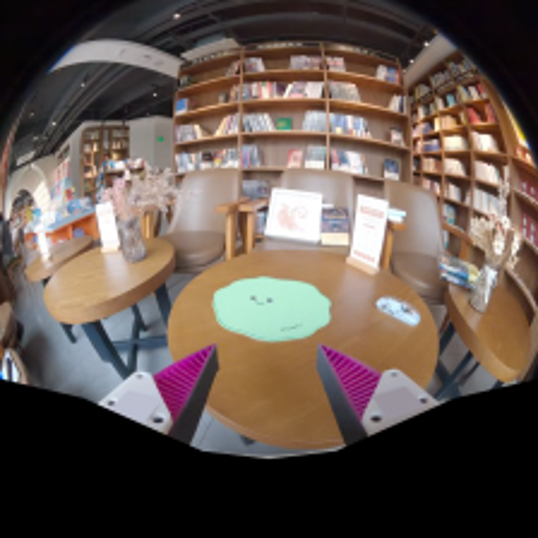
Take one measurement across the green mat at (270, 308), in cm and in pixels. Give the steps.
Physical size: about 24.2 cm
Opposite edges: (214, 308), (330, 308)
Size in the image = 330 - 214 = 116 px
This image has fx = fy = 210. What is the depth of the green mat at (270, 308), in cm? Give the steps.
Distance from the camera = focal length * physical size / size in the image = 210 * 24.2 / 116 = 43.8 cm
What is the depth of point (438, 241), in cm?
99.8
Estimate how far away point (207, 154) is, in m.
2.101
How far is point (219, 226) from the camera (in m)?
1.287
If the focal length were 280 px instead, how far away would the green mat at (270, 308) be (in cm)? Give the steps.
Distance from the camera = focal length * physical size / size in the image = 280 * 24.2 / 116 = 58.4 cm
